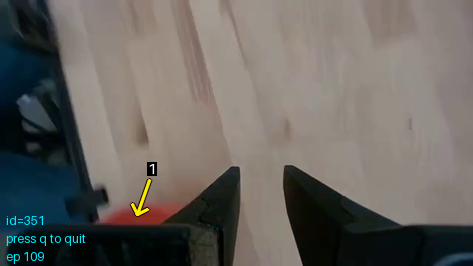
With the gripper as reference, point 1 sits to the left.
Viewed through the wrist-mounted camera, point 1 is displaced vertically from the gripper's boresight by 12.7 centimetres down.
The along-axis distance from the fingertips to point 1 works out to 12.8 centimetres.
